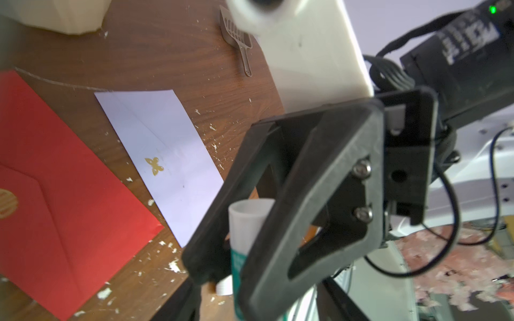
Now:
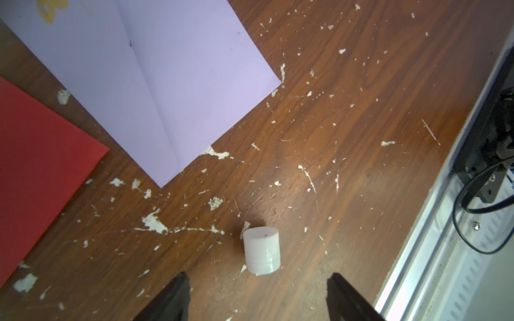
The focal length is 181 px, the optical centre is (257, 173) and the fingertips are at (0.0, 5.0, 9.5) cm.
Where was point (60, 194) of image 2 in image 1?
[138, 245]
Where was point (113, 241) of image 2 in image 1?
[152, 274]
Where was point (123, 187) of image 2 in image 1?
[164, 246]
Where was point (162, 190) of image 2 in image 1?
[181, 249]
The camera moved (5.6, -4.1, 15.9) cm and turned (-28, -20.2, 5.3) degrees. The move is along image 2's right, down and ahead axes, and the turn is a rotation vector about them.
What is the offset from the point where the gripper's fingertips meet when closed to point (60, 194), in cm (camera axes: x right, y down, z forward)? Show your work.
In image 1: (138, 245)
Lens distortion: small
Corrected for the turn = (138, 245) rotated by (28, 20.2, -5.3) degrees = (222, 155)
Parallax in x = 222 - 60 = 162 px
Pixels from centre = 222 - 257 = -35 px
Depth = (focal length * move right - pixels from centre * move ahead) / parallax = (181 * 5.6 - (-35) * 15.9) / 162 = (1013.6 - (-556.5)) / 162 = 1570.1 / 162 = 9.7 cm
Right of the camera ≈ -10.7 cm
Down from the camera ≈ 1.0 cm
Offset = (right, down, depth) - fingertips = (-10.7, 1.0, 9.7) - (0.0, 5.0, 9.5) = (-10.7, -4.0, 0.2) cm
Between the fingers? no
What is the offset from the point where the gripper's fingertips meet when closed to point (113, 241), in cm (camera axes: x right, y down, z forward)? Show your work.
In image 1: (152, 274)
Lens distortion: small
Corrected for the turn = (152, 274) rotated by (28, 20.2, -5.3) degrees = (237, 176)
Parallax in x = 237 - 113 = 124 px
Pixels from centre = 237 - 257 = -20 px
Depth = (focal length * move right - pixels from centre * move ahead) / parallax = (181 * 5.6 - (-20) * 15.9) / 124 = (1013.6 - (-318)) / 124 = 1331.6 / 124 = 10.7 cm
Right of the camera ≈ -8.6 cm
Down from the camera ≈ 3.7 cm
Offset = (right, down, depth) - fingertips = (-8.6, 3.7, 10.7) - (0.0, 5.0, 9.5) = (-8.6, -1.3, 1.2) cm
Between the fingers? no
